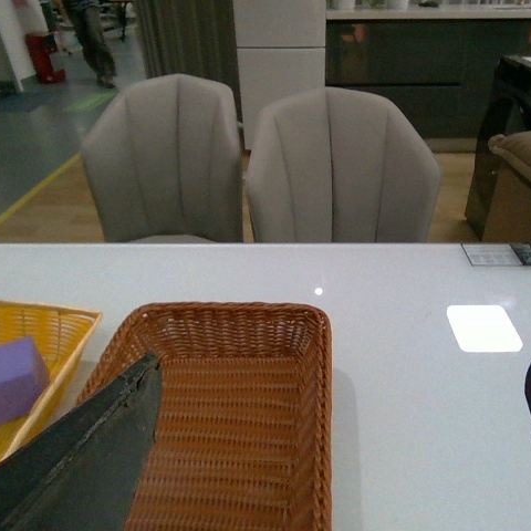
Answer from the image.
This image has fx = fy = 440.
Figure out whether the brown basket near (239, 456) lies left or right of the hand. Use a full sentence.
From the hand's current position, the brown basket near (239, 456) is to the left.

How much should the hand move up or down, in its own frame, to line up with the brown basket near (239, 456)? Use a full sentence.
The gripper's vertical error to the brown basket near (239, 456), expressed in its own frame, is 312 mm down.

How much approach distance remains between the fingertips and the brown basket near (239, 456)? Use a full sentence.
The remaining forward travel before the fingers are even with the brown basket near (239, 456) is 212 mm.

